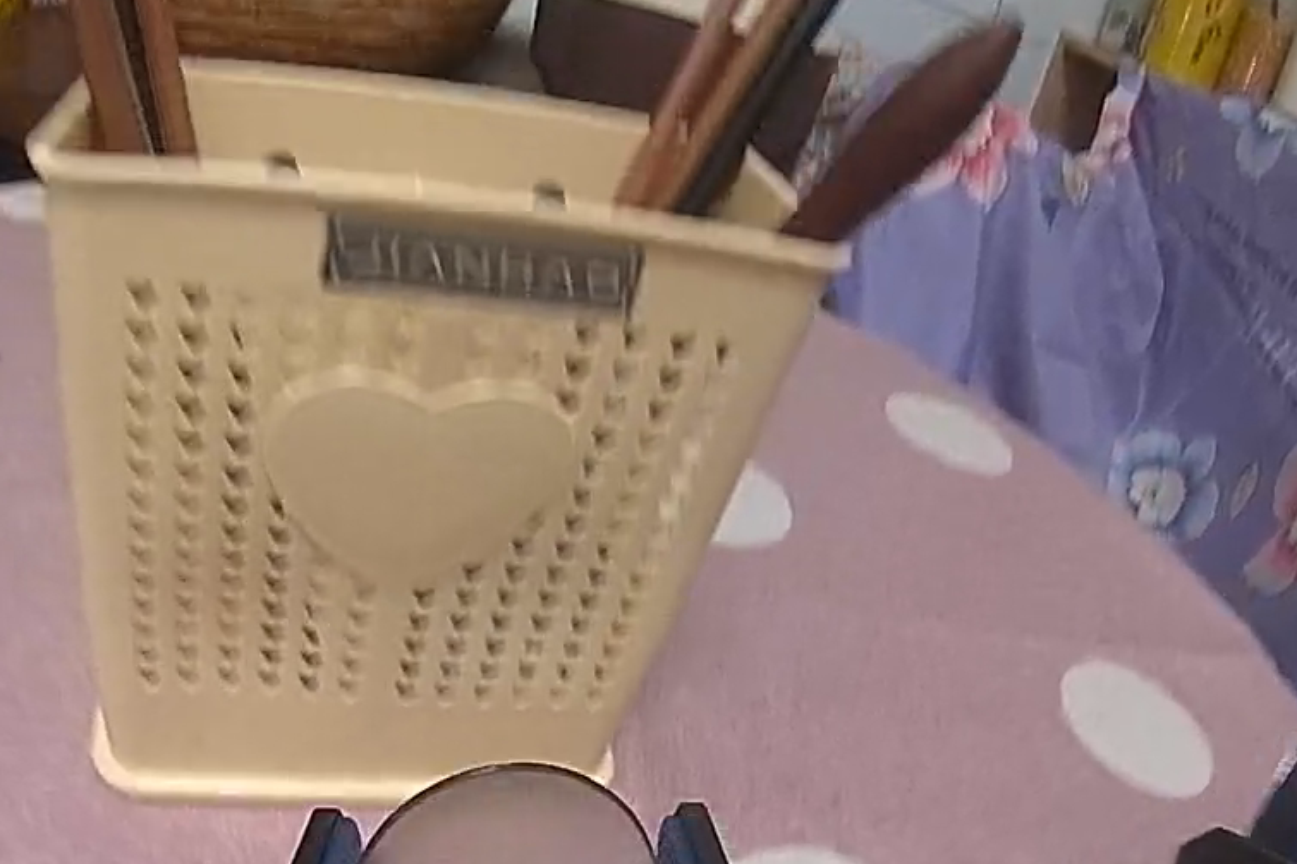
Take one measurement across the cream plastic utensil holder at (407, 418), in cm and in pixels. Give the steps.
True size ≈ 12.8 cm
Edges: (66, 427), (755, 438)
Size in pixels = √((755 - 66)² + (438 - 427)²) = 689 px
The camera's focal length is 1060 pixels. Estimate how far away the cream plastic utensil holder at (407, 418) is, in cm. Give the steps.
Depth = focal length × true size / size in pixels = 1060 × 12.8 / 689 = 19.7 cm
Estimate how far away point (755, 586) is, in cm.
35.7
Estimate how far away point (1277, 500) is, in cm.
70.3
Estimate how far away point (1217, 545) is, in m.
0.76
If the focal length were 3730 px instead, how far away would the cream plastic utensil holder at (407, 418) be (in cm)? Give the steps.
Depth = focal length × true size / size in pixels = 3730 × 12.8 / 689 = 69.3 cm
